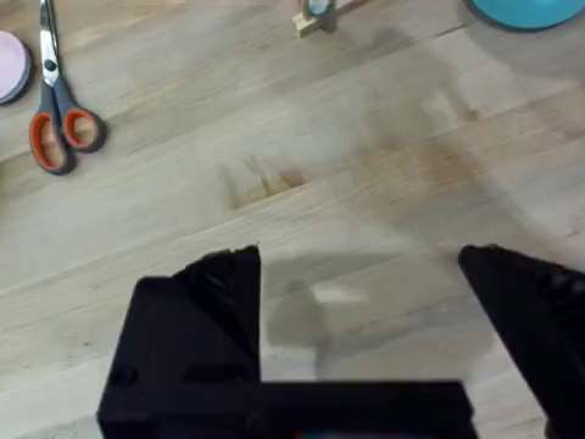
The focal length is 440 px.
From this vantage point, how far off is the point at (453, 171) in centimetres? Round it. Number only. 41
Could you estimate how far the point at (168, 43) is from the camera in centimetres? Round it. Number only. 45
Based on this photo, what's the distance between the point at (453, 171) and the point at (346, 349) in centimetres? Round it. Number only. 18
Guess how far the point at (352, 56) is from the lens. Use centimetres. Round it. Number only. 43
